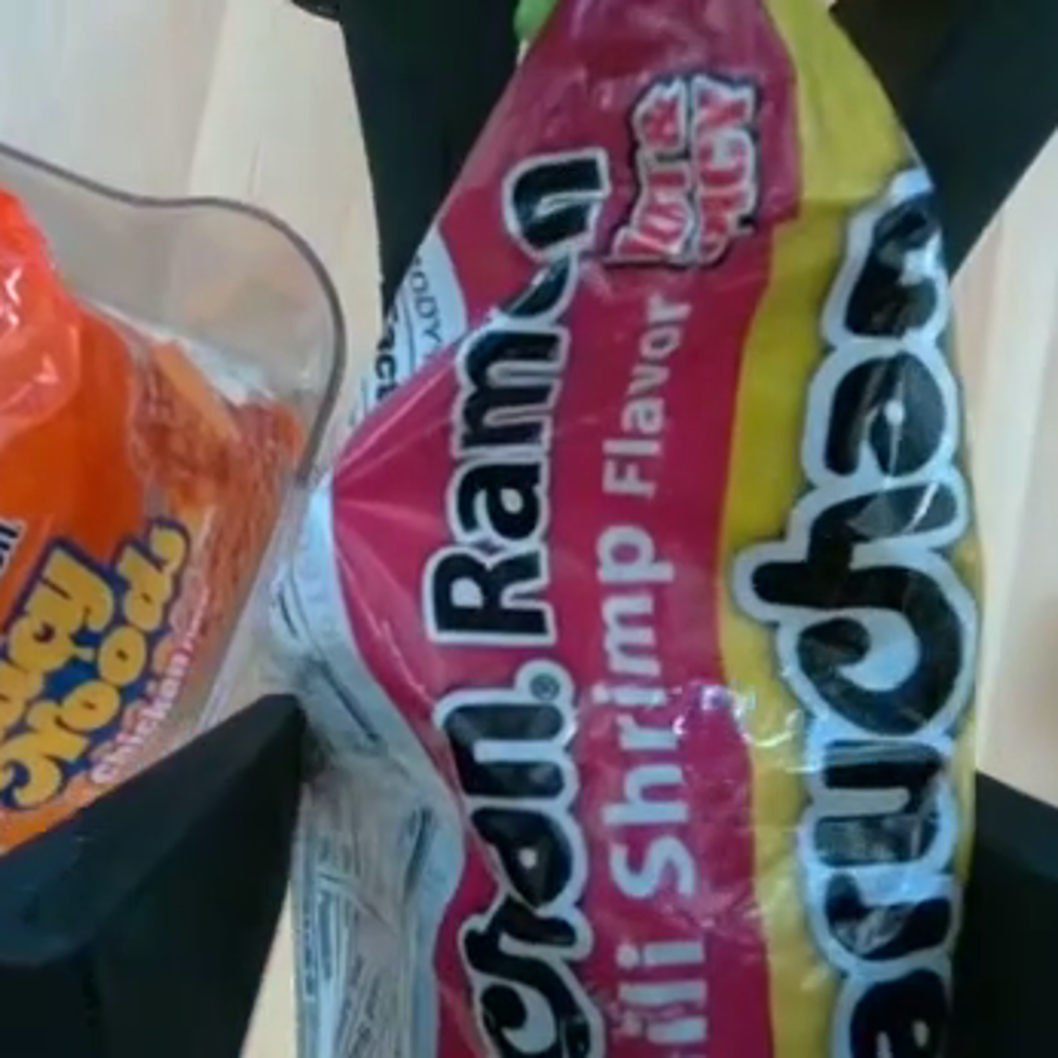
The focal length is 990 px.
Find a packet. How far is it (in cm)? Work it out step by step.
Pixel: (631, 616)
Edge pixels: (295, 550), (976, 550)
Apparent size = 976 − 295 = 681 px
Physical size ≈ 5.3 cm
Depth = focal length × physical size ÷ apparent size = 990 × 5.3 ÷ 681 = 7.7 cm
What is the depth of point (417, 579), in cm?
7.8
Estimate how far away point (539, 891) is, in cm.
7.2
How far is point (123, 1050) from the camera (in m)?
0.063
